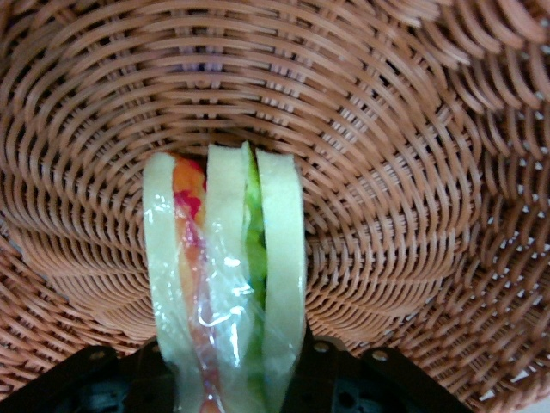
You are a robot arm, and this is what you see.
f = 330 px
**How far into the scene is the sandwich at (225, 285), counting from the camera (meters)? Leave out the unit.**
0.096

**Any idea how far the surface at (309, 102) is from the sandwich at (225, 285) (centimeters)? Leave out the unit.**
6.6

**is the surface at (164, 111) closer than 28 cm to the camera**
Yes

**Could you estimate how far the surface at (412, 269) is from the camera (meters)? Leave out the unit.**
0.156

